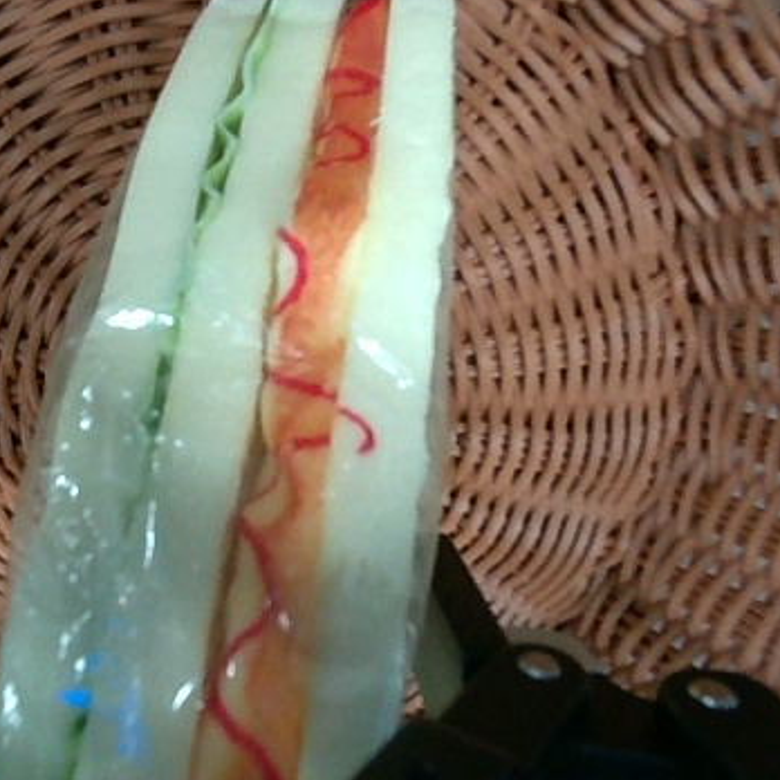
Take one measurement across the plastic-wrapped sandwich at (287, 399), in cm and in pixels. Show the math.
Actual size ≈ 5.6 cm
Endpoints: (51, 369), (443, 419)
Size in pixels = √((443 - 51)² + (419 - 369)²) = 395 px
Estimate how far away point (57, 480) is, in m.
0.114
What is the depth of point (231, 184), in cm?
13.6
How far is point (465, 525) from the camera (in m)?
0.205
